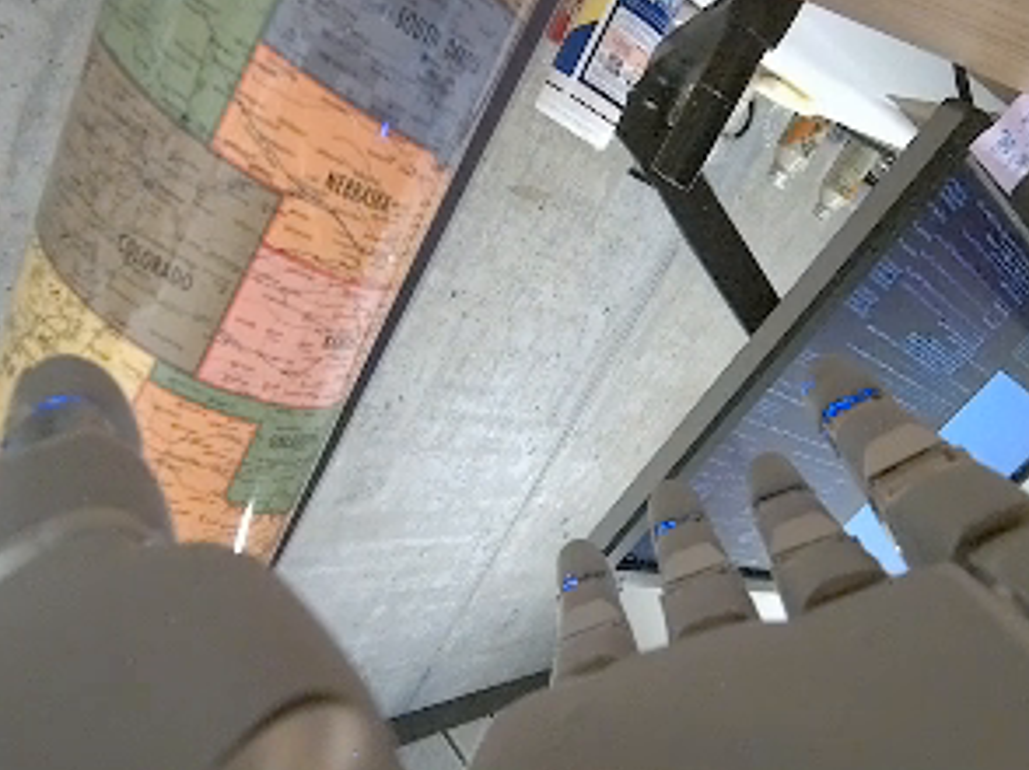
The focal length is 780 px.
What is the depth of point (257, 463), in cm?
26.4
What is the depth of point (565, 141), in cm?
125.3
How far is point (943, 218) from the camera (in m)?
0.487
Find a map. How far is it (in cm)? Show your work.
Location: (152, 211)
Opposite edges: (61, 148), (233, 292)
Apparent span = sqrt((233 - 61)^2 + (292 - 148)^2) = 224 px
Actual span ≈ 6.5 cm
Depth = focal length * actual span / apparent span = 780 * 6.5 / 224 = 22.6 cm
